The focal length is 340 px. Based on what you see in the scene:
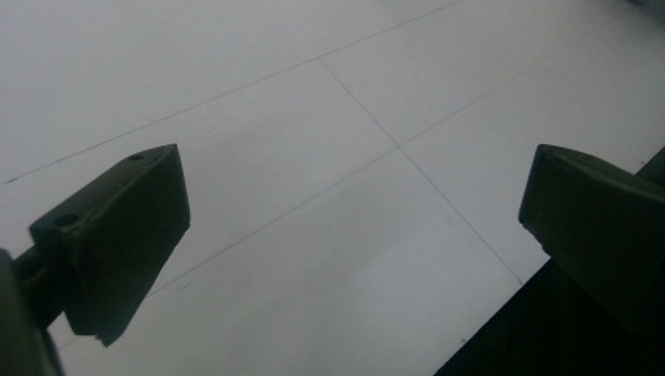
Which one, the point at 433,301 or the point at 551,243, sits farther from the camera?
the point at 433,301

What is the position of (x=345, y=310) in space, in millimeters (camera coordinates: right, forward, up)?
(7, 169, -61)

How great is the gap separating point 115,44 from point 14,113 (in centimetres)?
7.4

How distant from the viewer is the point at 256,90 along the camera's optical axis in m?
0.23

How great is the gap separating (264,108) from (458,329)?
0.564ft

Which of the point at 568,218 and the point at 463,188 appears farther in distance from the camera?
the point at 463,188

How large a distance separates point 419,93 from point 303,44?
0.09m

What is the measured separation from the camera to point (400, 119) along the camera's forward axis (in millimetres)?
234

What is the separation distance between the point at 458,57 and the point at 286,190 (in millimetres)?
185

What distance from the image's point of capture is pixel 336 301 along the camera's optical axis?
0.17 m

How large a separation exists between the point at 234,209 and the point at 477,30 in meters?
0.26

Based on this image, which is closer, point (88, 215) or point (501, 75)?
point (88, 215)

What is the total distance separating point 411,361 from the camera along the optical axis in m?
0.16

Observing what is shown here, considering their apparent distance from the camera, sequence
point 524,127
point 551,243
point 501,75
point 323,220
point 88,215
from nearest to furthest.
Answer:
point 88,215
point 551,243
point 323,220
point 524,127
point 501,75

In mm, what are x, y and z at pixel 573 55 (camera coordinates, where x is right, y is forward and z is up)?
(212, 298, 117)

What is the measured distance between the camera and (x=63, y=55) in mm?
217

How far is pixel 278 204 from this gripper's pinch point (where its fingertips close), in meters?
0.09

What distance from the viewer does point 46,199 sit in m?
0.17

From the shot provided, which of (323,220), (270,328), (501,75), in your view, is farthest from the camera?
(501,75)

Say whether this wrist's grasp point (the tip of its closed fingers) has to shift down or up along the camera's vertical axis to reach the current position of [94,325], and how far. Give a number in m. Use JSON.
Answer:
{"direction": "down", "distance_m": 0.028}

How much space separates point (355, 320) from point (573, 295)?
12.5cm

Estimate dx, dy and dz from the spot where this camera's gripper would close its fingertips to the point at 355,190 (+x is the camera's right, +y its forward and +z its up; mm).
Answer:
(9, 95, -6)

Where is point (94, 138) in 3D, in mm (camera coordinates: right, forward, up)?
(-136, 193, 28)

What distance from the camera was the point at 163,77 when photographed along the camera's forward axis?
22.1cm

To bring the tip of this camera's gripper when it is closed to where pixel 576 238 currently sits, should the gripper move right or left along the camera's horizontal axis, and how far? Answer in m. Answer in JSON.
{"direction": "right", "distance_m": 0.047}

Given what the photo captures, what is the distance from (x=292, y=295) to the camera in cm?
16.9

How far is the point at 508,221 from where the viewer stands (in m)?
0.21
